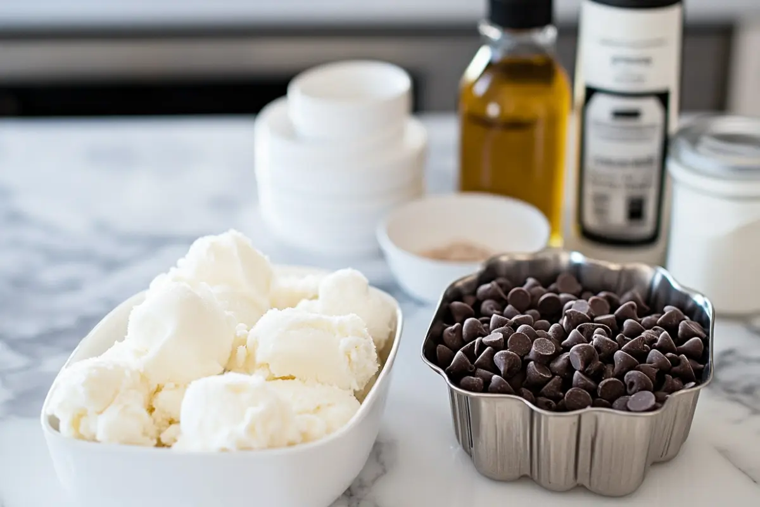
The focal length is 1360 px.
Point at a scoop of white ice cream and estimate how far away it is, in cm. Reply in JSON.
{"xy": [315, 347], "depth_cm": 55.2}
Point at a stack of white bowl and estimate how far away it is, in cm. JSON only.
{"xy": [339, 156], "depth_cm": 74.5}
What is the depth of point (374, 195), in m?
0.756
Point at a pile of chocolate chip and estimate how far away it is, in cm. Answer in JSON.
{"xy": [570, 346], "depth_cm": 56.8}
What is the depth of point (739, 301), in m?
0.683
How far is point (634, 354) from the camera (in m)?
0.564
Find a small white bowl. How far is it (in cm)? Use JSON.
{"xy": [455, 227], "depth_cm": 76.1}
